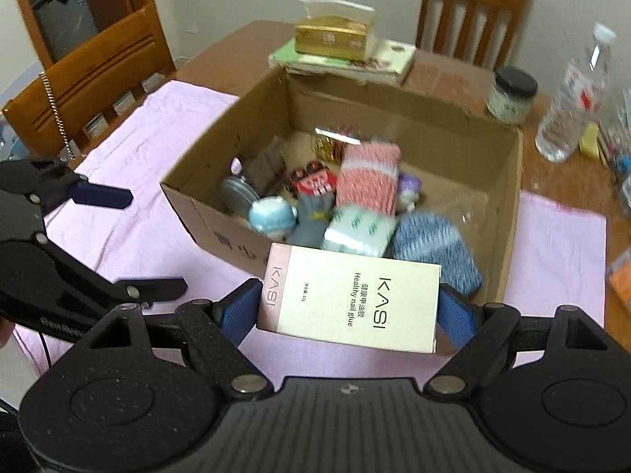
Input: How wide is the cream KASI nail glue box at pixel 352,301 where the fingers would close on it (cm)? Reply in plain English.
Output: The real width of the cream KASI nail glue box at pixel 352,301 is roughly 3.4 centimetres.
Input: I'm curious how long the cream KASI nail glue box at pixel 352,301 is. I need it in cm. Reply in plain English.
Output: The actual length of the cream KASI nail glue box at pixel 352,301 is close to 6.7 centimetres.
